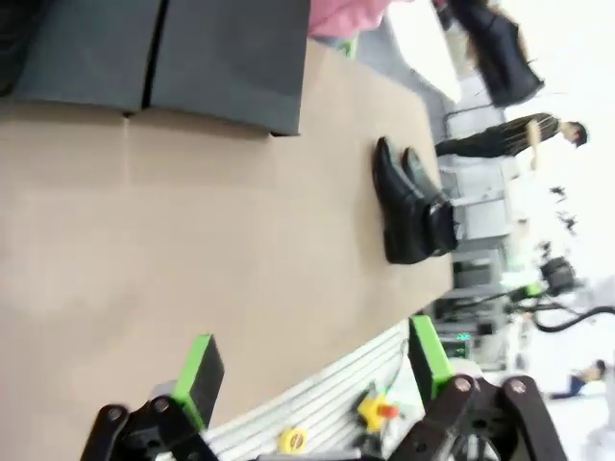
Report the depth value at the stand at (221, 52).
A. 35cm
B. 21cm
A.
Give the depth of the surface at (480, 341) relative to the camera.
A. 446cm
B. 258cm
C. 87cm
D. 149cm
B.
Answer this for the image: the surface at (582, 114) closer to the camera than the surface at (24, 81)?
A. Yes
B. No
B.
